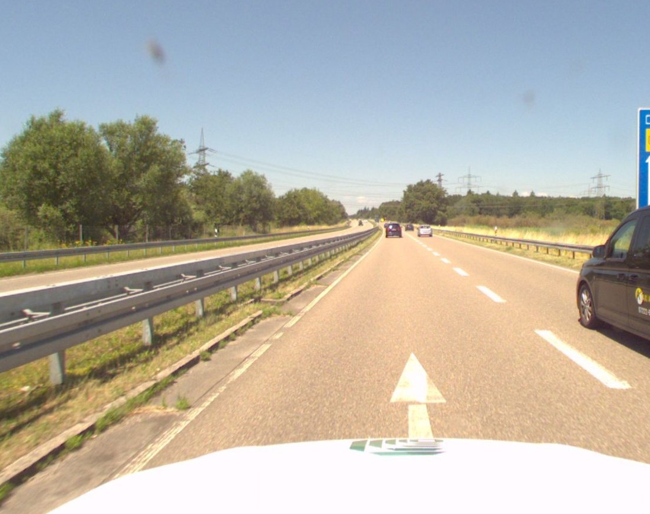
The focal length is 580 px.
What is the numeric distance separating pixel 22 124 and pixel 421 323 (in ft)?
147

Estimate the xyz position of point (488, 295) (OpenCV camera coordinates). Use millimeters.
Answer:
(3488, 785, 11816)

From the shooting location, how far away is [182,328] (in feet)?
27.8

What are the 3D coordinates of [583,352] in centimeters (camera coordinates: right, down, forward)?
(298, 108, 635)

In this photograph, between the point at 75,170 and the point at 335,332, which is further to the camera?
the point at 75,170

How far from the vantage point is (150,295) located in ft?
23.2

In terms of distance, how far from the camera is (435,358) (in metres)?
6.36

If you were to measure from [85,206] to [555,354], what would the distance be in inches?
1667

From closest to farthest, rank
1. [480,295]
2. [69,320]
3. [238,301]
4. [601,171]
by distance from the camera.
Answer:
[69,320], [238,301], [480,295], [601,171]

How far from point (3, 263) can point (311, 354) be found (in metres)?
20.1

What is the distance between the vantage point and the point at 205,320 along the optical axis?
29.2 feet

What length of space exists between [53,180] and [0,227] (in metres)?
8.96

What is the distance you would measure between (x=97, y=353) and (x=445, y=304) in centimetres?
599

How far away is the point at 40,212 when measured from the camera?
41305mm

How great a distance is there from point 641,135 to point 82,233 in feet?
130

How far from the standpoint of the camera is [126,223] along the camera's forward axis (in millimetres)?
55199

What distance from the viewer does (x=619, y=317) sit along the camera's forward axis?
6.91 meters

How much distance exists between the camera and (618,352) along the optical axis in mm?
6345

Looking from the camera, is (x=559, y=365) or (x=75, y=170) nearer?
(x=559, y=365)

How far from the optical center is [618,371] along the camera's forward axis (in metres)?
5.58

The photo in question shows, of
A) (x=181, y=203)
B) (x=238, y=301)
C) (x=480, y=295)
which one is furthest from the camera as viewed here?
(x=181, y=203)

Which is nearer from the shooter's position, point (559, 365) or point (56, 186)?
point (559, 365)

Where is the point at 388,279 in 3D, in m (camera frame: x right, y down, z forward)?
(1.80, 0.60, 15.65)
